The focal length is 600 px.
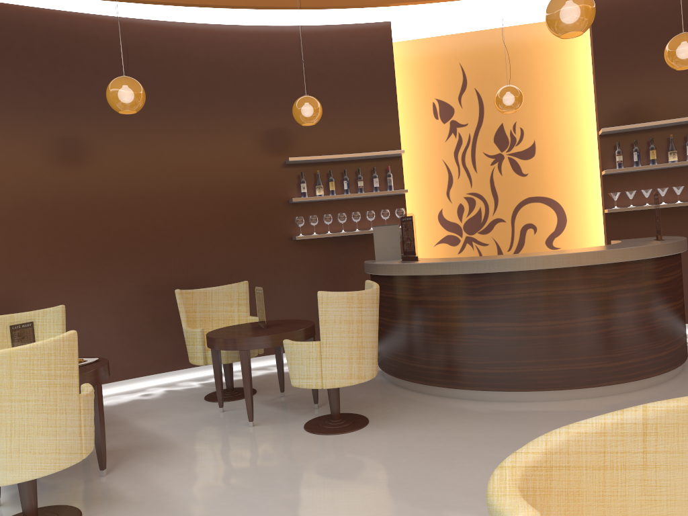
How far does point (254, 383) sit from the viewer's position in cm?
585

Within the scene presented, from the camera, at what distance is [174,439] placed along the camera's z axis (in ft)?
14.2

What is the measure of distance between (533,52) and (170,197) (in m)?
4.74

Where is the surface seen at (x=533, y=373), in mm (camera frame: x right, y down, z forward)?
(1409, 864, 4440)

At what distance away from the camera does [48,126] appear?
5.73 m

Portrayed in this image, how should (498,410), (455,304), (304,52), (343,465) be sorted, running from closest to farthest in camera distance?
(343,465)
(498,410)
(455,304)
(304,52)

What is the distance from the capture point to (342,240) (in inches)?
272

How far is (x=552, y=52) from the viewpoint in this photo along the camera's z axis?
24.2 ft

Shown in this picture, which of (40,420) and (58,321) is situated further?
(58,321)

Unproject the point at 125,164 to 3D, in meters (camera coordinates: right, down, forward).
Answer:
(-2.23, -0.96, 6.10)

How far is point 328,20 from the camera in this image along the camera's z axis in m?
6.92

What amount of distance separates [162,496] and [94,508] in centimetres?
36

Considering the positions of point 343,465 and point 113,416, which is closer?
point 343,465

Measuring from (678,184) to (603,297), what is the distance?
2.82m

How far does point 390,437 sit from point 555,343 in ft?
4.72

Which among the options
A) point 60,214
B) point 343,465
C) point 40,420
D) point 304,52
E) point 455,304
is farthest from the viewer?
point 304,52

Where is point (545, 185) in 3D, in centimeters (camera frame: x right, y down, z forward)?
(252, -90, 746)

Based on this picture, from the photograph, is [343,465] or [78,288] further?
[78,288]

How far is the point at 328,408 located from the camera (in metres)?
4.77

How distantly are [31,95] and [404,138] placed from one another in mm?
4270

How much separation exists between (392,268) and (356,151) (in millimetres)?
2319

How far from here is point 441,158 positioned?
7647 mm

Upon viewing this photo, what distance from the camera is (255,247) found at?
6676 millimetres
